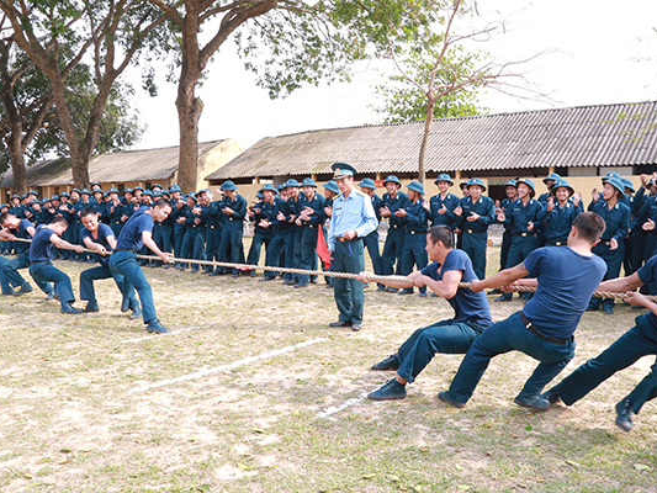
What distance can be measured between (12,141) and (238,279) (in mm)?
24009

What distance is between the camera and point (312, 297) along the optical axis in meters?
9.33

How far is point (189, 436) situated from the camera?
3937mm

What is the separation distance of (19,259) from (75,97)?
79.9 ft

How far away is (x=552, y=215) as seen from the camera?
862 cm

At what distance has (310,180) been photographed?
11.0 metres

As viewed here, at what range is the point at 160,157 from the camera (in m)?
39.6

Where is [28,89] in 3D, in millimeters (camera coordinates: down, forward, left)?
(-8661, 30812, 16494)

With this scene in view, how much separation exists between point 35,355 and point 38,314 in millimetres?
2542

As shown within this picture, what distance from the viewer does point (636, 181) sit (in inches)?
745

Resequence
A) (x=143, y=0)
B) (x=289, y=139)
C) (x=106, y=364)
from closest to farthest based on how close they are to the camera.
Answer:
(x=106, y=364) < (x=143, y=0) < (x=289, y=139)

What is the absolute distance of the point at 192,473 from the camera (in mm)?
3386

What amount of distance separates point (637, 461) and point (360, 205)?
4.40 m

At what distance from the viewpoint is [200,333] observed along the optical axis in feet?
22.9

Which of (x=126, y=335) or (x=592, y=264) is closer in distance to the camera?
(x=592, y=264)

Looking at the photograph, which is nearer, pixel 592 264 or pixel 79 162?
pixel 592 264

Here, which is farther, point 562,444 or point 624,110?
point 624,110

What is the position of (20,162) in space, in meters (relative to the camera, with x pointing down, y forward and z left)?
(-4.60, 30.44, 16.76)

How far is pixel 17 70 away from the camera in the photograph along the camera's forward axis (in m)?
28.9

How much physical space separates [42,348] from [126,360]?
1267mm

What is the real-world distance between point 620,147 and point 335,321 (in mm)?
17185

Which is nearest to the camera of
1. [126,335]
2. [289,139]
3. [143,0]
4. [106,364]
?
[106,364]

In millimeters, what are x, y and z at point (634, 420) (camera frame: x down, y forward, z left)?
(1306, 4071, -2290)
